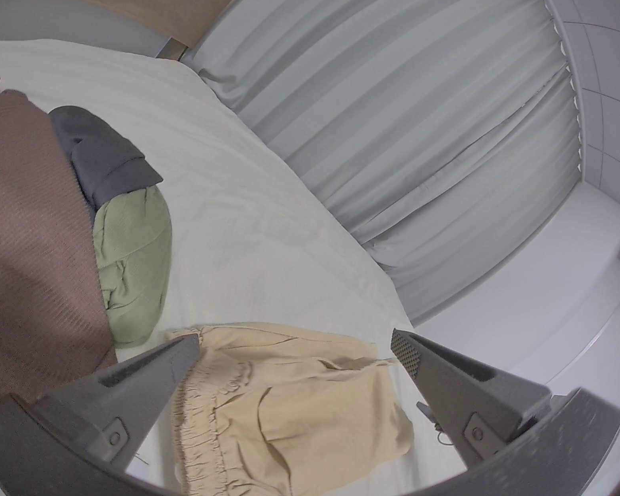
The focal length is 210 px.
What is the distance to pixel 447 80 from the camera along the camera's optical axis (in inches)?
30.96

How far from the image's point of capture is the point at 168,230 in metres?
0.181

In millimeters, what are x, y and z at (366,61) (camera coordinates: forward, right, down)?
(736, 290, -866)

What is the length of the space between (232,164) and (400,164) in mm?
996

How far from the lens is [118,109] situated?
0.199 m

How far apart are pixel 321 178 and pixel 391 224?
549mm

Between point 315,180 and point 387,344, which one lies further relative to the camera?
point 315,180

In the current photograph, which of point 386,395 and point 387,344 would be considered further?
point 387,344

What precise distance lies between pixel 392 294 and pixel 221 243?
126.1 cm

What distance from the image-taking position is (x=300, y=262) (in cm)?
45.3

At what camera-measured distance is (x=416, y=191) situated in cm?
117.2

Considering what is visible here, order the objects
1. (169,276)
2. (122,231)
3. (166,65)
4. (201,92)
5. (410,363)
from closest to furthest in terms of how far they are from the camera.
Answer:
(410,363) < (122,231) < (169,276) < (166,65) < (201,92)

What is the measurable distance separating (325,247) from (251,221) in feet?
1.132

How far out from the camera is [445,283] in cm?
172.0

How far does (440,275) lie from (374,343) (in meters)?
1.479

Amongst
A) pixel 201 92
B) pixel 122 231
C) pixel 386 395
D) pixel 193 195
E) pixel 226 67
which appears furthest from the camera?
pixel 226 67

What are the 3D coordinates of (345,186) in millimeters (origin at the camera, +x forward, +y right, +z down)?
(1148, 206, -349)

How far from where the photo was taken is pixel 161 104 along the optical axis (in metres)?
0.319

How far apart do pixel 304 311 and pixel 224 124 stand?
63.7 cm

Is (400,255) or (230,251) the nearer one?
(230,251)

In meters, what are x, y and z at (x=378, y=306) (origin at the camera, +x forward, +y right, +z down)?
(0.802, 0.275, 0.235)

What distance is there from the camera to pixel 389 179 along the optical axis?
1151 millimetres

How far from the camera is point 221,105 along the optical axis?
0.704 metres
